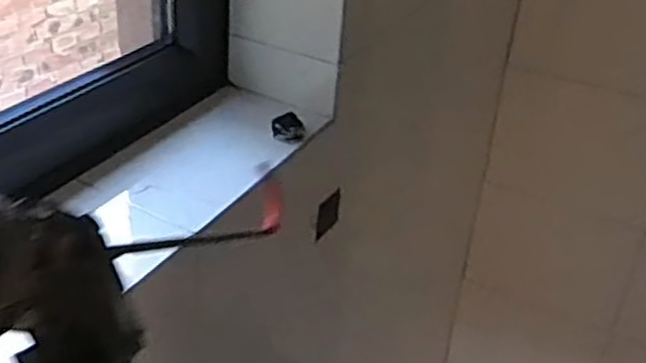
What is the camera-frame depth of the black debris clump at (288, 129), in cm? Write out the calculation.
Edge pixels: (270, 129), (306, 129)
Real span across the line of sight ≈ 5.2 cm
Apparent span = 306 − 270 = 36 px
Focal length ≈ 720 px
Depth = focal length × real span / apparent span = 720 × 5.2 / 36 = 104.0 cm
